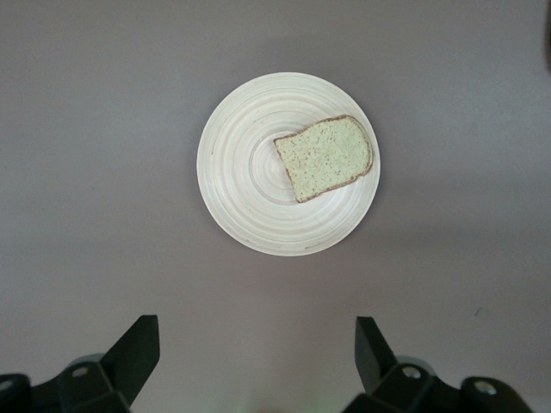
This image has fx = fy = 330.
[request] the plate seen at 242,172 further than 1000 mm from cam
(yes/no)
[reply] No.
[request] What's the spatial distance between the spot at pixel 353,343 and the plate seen at 242,172?
[reply] About 389 mm.
[request] Please identify which of the spot at pixel 353,343 and the toast seen at 326,157 is nearest the camera.
[reply] The toast seen at 326,157.
